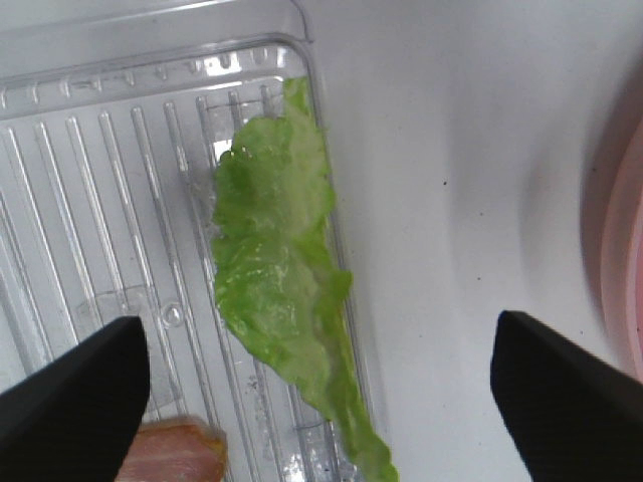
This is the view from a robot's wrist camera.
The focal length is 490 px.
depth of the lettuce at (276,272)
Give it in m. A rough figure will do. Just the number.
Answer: 0.17
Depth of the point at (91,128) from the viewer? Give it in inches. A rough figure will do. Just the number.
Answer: 7
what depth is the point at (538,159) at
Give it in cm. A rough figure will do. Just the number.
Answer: 18
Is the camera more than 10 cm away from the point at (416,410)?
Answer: Yes
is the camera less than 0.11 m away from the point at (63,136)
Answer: No
